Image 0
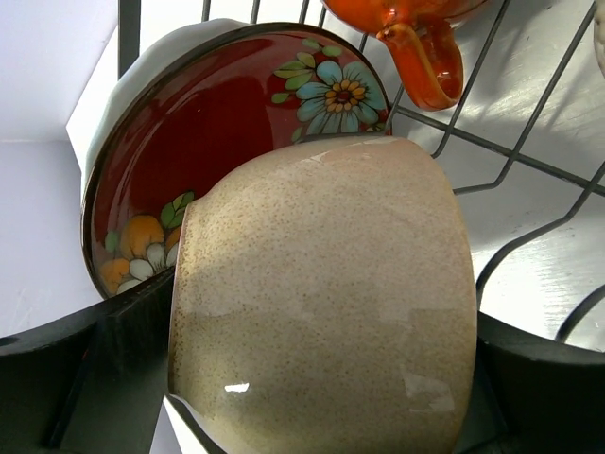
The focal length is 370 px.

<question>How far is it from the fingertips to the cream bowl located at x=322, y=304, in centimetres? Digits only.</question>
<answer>7.3</answer>
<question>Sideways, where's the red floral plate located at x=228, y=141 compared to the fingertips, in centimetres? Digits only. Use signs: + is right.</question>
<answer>-2.5</answer>
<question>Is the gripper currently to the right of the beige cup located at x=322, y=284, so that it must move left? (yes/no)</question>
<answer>no</answer>
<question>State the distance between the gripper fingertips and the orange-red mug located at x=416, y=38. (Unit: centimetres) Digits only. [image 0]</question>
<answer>9.9</answer>
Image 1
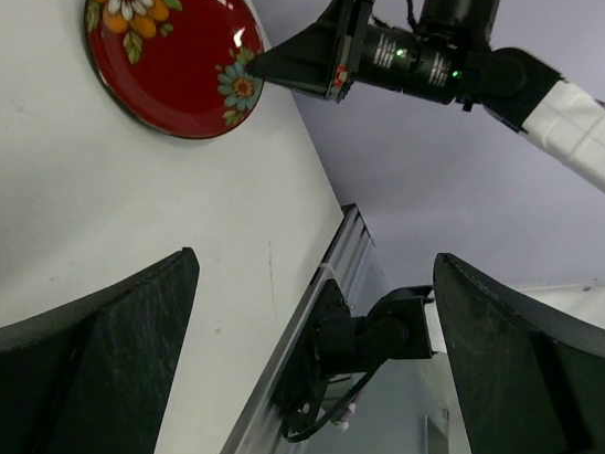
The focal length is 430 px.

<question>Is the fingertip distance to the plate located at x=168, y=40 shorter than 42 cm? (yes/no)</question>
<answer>yes</answer>
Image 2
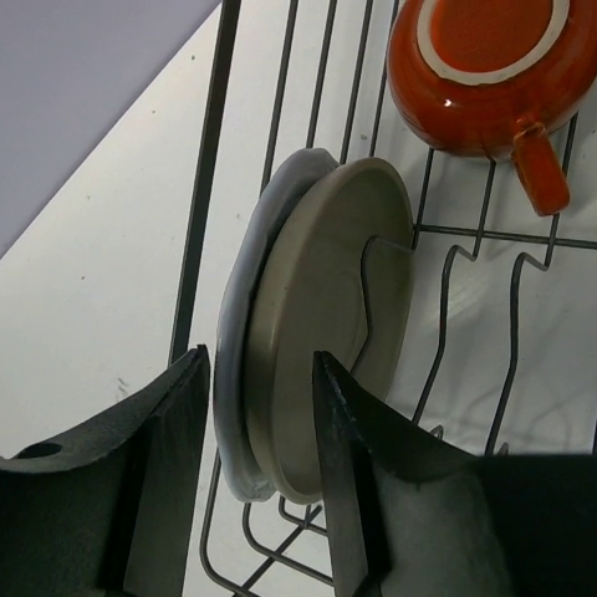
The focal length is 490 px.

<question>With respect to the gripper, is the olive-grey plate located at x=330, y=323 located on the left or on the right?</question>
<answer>right</answer>
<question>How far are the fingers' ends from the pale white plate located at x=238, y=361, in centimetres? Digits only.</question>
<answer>0.8</answer>
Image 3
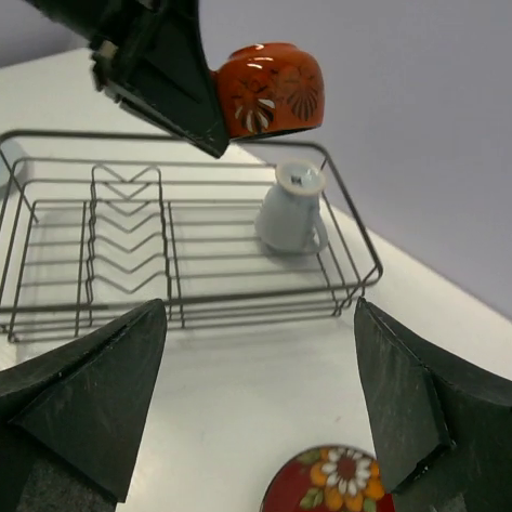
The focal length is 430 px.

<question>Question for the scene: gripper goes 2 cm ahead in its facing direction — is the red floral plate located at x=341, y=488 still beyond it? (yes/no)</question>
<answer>no</answer>
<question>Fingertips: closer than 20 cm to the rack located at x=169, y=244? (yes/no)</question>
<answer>no</answer>
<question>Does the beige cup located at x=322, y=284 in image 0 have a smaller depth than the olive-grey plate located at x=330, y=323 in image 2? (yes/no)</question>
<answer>yes</answer>
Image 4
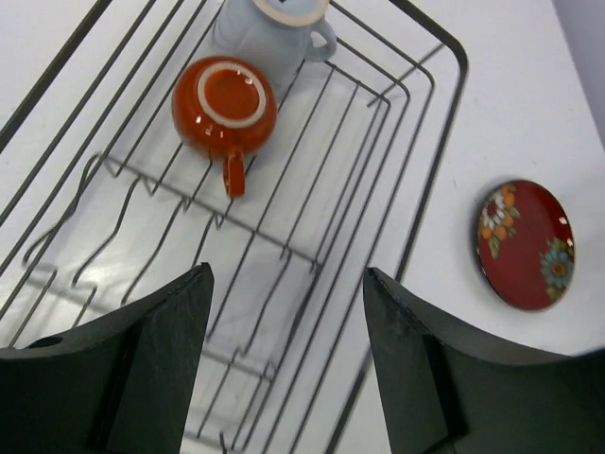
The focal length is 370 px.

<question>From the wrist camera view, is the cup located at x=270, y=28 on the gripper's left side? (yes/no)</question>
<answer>yes</answer>
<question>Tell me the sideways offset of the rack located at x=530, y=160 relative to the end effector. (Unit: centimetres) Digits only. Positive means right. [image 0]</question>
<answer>+11.1</answer>
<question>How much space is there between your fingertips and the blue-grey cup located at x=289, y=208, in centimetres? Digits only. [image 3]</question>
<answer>39.6</answer>
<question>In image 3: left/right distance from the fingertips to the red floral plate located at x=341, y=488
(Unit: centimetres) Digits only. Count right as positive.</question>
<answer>+7.1</answer>
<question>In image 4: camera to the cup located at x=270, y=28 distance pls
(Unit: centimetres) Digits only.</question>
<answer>27.0</answer>
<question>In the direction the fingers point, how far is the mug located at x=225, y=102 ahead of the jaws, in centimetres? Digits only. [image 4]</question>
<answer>16.3</answer>
